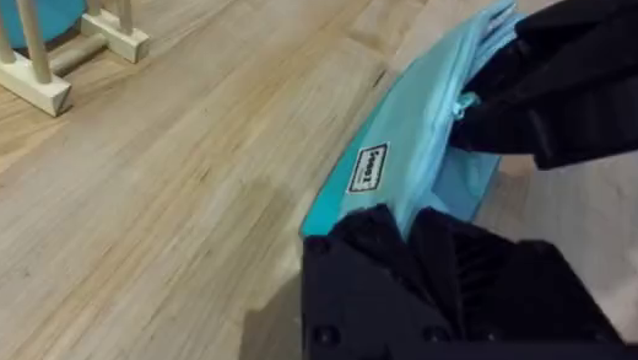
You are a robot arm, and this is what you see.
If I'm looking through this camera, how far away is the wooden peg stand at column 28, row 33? 21.4 cm
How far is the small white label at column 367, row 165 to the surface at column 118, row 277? 13.2 cm
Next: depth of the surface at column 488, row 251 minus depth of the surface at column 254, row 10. -21.6 cm
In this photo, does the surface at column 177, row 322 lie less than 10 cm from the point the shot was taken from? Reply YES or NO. NO
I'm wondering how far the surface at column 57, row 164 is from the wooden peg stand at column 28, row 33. 6.6 cm
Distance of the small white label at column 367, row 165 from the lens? 22.5 cm
